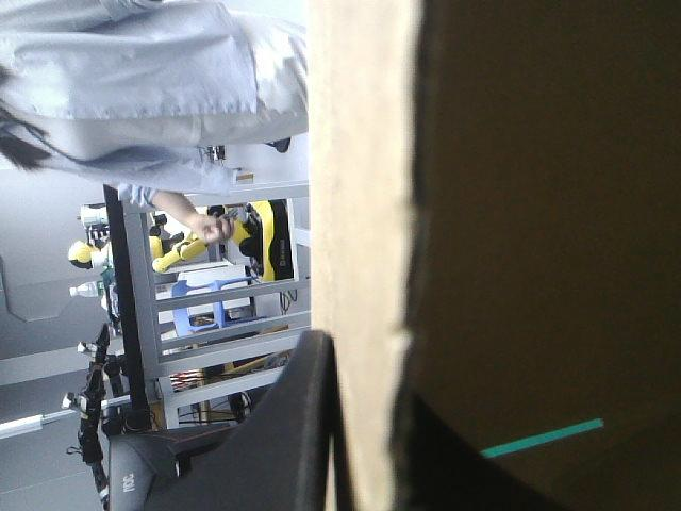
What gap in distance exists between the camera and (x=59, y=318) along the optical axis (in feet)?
14.324

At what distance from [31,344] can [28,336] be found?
0.227 ft

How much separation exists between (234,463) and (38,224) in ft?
15.401

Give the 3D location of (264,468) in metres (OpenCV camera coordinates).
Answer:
(-0.009, 0.030, 0.067)

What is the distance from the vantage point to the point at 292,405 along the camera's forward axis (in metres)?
0.084

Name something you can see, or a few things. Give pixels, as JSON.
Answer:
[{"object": "board", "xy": [362, 160]}]

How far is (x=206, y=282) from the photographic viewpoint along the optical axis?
3443 millimetres

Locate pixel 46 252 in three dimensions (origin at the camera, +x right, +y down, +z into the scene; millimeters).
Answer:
(-2299, 187, 4218)

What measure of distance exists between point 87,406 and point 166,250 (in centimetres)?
144.9

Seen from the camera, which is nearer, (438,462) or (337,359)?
(438,462)

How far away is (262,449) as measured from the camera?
0.072 meters

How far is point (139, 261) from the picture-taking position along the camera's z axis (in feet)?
5.681

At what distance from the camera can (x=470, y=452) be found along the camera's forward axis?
71 mm

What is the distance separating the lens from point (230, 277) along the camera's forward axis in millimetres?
3495

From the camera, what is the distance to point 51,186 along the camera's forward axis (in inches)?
161.75

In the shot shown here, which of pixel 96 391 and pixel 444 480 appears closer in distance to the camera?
pixel 444 480

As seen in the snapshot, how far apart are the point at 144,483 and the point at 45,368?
11.225ft
